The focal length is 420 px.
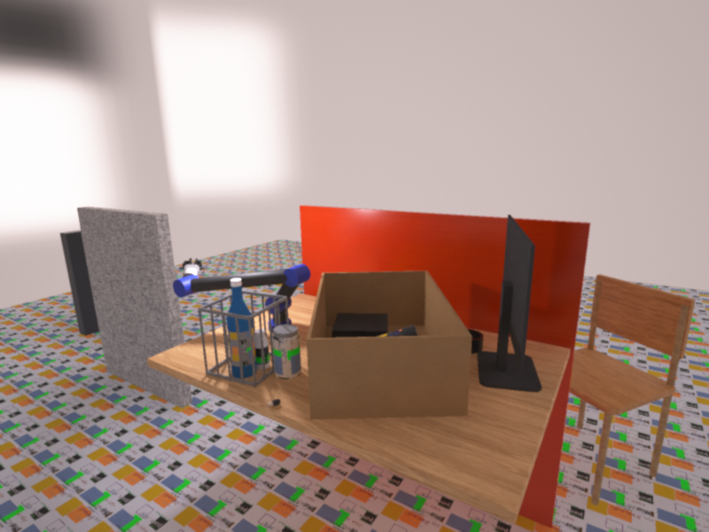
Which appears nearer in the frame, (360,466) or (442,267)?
(442,267)

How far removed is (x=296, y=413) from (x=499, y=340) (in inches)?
24.51

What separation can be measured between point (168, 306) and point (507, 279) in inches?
71.63

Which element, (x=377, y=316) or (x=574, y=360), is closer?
(x=377, y=316)

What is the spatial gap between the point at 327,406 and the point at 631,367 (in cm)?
162.2

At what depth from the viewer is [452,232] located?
1.602m

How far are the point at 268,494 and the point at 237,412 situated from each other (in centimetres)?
68.1

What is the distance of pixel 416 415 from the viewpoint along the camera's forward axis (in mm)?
1068

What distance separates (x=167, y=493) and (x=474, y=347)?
1.503 meters

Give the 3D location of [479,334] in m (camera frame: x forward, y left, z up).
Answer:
(1.436, -0.429, -0.235)

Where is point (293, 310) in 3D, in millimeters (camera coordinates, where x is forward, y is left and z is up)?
(1824, 264, -195)

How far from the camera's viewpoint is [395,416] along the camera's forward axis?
106.8 cm

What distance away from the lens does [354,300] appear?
161.2 cm

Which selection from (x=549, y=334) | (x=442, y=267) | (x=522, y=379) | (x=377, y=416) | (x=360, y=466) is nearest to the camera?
(x=377, y=416)

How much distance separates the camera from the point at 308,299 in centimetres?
196.8

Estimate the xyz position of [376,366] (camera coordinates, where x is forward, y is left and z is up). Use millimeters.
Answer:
(1032, -53, -247)

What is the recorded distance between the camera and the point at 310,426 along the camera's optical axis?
3.410 ft

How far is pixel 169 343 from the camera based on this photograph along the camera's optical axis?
240.0 centimetres

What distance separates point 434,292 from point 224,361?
28.65 inches

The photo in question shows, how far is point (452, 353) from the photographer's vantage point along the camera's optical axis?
102.5 centimetres

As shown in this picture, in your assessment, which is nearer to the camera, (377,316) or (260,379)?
(260,379)

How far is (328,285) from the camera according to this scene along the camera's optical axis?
1596mm

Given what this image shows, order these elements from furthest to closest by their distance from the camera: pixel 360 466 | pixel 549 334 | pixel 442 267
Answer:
1. pixel 360 466
2. pixel 442 267
3. pixel 549 334
